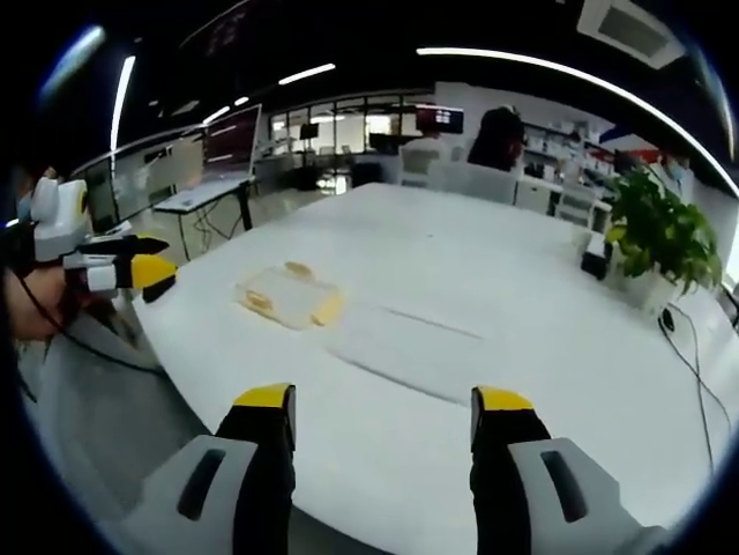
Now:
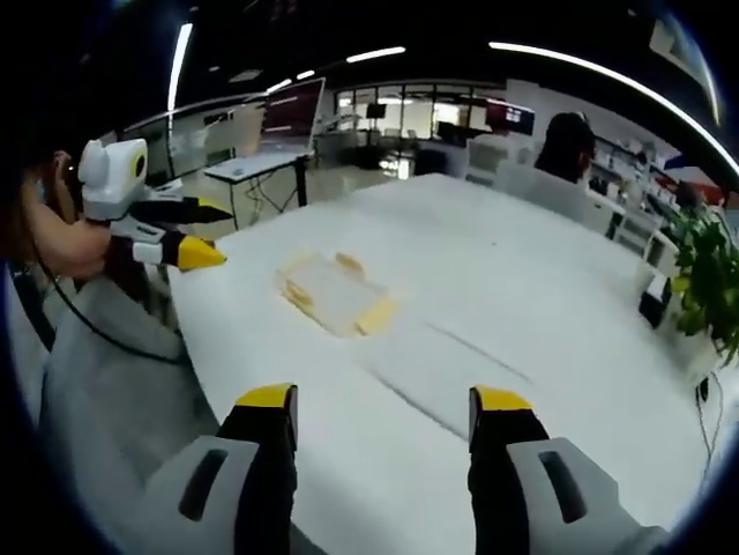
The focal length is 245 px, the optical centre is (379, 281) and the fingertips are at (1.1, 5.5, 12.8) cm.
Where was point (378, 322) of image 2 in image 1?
[333, 313]
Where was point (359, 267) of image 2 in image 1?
[308, 271]
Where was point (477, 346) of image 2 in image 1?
[429, 320]
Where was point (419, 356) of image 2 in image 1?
[376, 335]
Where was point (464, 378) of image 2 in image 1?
[423, 348]
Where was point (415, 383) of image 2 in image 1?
[377, 358]
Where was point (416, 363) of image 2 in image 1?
[373, 341]
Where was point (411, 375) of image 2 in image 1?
[371, 351]
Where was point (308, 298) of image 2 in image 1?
[268, 302]
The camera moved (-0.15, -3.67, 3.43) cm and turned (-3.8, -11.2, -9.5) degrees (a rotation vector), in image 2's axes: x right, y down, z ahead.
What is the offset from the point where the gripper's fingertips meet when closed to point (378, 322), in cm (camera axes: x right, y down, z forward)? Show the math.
In image 1: (333, 313)
Lens distortion: small
With the camera's turn undone = (333, 313) rotated by (3.8, 11.2, 9.5) degrees = (378, 292)
Disparity in y = 292 - 322 = -30 px
Pixels from centre = 292 - 281 = 11 px
Depth = (focal length × move down - pixels from centre × move ahead) / disparity = (245 × (-3.67) - 11 × 3.43) / (-30) = (-899.15 - 37.73) / (-30) = -936.88 / (-30) = 31.2 cm
Right of the camera = (x - centre x) × depth / focal length = (378 - 379) × 31.2 / 245 = -0.1 cm
Down from the camera = (y - centre y) × depth / focal length = (322 - 281) × 31.2 / 245 = 5.2 cm
From the fingertips = (right, down, depth) - fingertips = (-0.1, 5.2, 31.2) - (1.1, 5.5, 12.8) = (-1.2, -0.3, 18.4) cm
Between the fingers? no
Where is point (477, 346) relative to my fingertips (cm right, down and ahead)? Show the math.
In image 1: (429, 320)
Lens distortion: too large to triangulate
Depth by eye ≈ 28.3 cm
Right of the camera ≈ 12.3 cm
Down from the camera ≈ 8.1 cm
From the fingertips = (right, down, depth) - fingertips = (12.3, 8.1, 28.3) - (1.1, 5.5, 12.8) = (11.2, 2.6, 15.5) cm
Between the fingers? no
